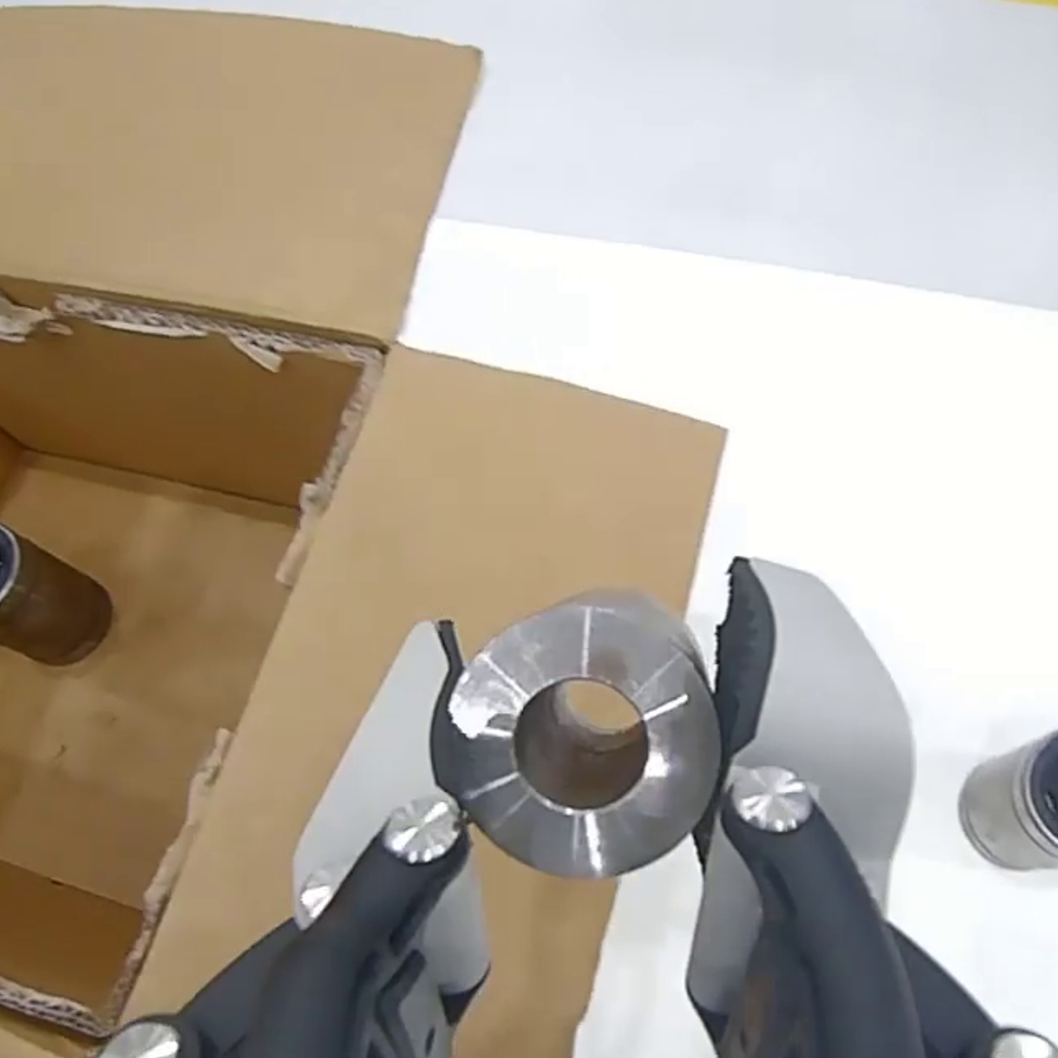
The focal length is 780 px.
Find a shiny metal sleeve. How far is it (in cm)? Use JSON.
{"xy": [594, 755], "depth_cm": 10.8}
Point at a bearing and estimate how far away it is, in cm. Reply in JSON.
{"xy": [0, 592], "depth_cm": 34.3}
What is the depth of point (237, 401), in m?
0.33
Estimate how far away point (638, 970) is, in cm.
34.7
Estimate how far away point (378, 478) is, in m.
0.26
